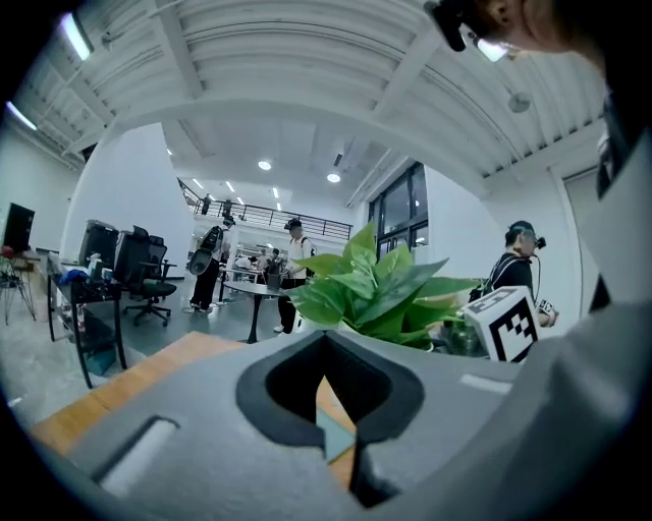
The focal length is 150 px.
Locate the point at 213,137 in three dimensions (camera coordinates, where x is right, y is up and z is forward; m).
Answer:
(-4.204, 4.547, 4.060)

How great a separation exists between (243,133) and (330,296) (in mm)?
6590

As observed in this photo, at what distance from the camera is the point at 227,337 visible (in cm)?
165.7

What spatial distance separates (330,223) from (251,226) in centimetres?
347.3

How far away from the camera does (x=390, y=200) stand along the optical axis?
511.2 cm

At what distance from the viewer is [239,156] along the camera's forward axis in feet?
16.77

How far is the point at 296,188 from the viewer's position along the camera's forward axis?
22.166 feet

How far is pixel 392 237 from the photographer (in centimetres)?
461.5

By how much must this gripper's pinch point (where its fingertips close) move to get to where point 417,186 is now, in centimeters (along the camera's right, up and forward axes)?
(259.8, 213.8, 368.3)

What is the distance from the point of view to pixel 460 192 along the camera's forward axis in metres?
2.09

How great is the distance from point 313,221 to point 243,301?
14.817 feet

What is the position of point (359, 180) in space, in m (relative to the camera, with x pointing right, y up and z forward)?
(1.386, 3.320, 5.983)

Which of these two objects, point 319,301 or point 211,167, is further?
point 211,167

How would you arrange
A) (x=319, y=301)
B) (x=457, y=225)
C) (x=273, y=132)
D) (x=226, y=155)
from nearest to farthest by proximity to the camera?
1. (x=319, y=301)
2. (x=457, y=225)
3. (x=273, y=132)
4. (x=226, y=155)

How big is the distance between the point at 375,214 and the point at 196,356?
650.8cm

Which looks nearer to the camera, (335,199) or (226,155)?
(226,155)

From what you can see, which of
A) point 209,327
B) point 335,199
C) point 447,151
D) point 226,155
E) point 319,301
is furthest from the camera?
point 335,199

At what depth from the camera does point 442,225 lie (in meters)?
2.48

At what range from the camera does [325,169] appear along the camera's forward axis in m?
5.70

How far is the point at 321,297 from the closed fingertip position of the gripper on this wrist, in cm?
3.9

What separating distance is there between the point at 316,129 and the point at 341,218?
154.40 inches

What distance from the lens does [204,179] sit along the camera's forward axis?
6.07 m

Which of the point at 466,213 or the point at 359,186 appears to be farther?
the point at 359,186

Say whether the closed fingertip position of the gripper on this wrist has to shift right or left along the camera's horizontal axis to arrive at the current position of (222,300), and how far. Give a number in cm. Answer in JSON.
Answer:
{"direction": "left", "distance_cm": 237.6}

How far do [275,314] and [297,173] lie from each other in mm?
5684

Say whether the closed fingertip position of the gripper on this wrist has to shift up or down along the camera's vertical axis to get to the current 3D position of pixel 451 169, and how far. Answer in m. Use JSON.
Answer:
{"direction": "up", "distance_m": 1.114}

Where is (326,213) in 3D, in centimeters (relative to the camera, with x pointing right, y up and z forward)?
(1.7, 215.6, 699.4)
